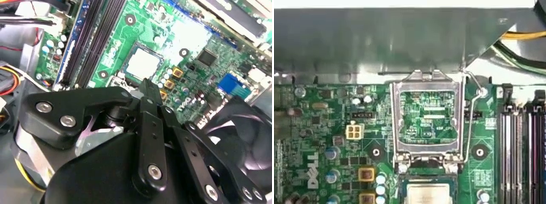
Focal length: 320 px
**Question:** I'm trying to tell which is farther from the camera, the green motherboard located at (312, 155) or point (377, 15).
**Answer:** the green motherboard located at (312, 155)

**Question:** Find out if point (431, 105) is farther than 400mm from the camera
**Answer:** no

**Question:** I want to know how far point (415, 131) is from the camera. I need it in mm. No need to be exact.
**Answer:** roughly 227mm

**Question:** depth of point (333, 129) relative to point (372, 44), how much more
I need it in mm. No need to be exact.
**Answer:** roughly 93mm

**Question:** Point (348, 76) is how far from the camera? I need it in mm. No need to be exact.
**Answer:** roughly 235mm

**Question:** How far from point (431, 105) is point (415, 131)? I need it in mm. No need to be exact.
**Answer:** roughly 22mm

